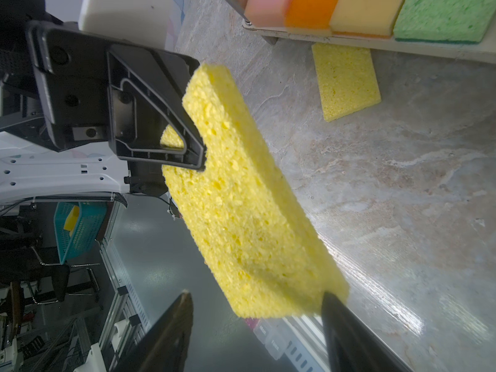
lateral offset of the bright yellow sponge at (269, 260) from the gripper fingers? right 0.4 centimeters
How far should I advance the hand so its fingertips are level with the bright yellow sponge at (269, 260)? 1.0 centimeters
